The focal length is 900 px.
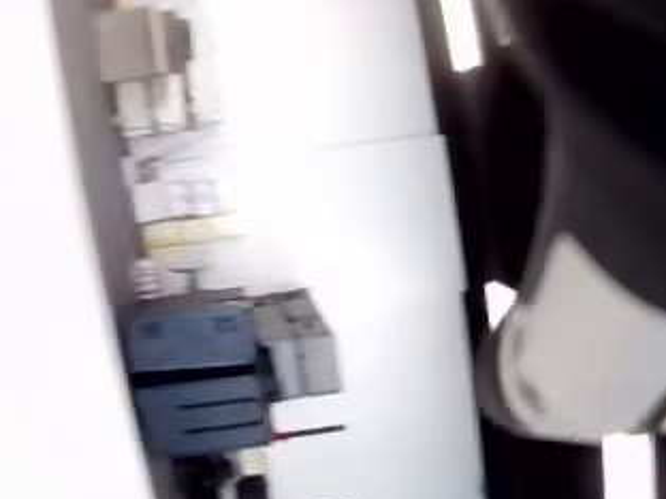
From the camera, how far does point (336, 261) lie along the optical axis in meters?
5.634

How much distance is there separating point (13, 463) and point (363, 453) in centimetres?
557.2

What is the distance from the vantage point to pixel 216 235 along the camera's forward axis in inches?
222.10

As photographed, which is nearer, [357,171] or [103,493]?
[103,493]

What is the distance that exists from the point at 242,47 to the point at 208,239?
1.238 metres

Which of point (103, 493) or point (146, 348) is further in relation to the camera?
point (146, 348)

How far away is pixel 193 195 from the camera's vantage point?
562.3cm

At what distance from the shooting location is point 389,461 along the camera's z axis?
5719 millimetres

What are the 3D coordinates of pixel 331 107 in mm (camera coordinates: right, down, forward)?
(-4, -896, 5634)

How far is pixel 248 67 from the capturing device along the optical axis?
5572 millimetres

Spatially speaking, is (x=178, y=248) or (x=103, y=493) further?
(x=178, y=248)

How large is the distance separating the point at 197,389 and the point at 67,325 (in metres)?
3.877

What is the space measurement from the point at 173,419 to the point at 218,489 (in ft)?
3.559

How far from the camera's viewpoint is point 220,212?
18.475 ft

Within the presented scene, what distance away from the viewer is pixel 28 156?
1.319 ft

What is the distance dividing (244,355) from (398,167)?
1.879m

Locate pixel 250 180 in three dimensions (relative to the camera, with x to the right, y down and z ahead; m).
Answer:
(-0.515, -0.435, 5.616)

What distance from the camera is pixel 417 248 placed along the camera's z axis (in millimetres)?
5657

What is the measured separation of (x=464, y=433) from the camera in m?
5.748

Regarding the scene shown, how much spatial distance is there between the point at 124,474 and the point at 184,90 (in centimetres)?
524.7

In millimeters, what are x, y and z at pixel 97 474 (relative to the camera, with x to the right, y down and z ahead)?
(-113, 112, 416)
